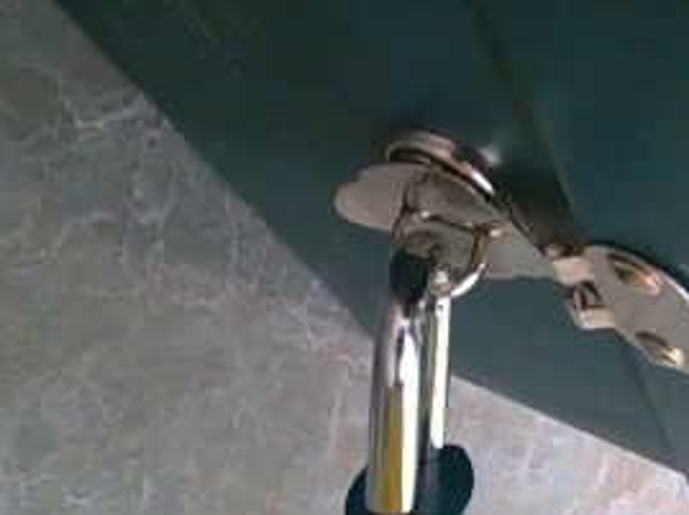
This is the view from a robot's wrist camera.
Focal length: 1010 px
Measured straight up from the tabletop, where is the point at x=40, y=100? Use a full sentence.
Relative to the tabletop, the height of the point at x=40, y=100 is 0.0 centimeters.
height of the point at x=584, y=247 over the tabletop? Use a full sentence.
Relative to the tabletop, the height of the point at x=584, y=247 is 6.0 centimeters.
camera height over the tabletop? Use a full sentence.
The camera is 8.8 centimeters above the tabletop.
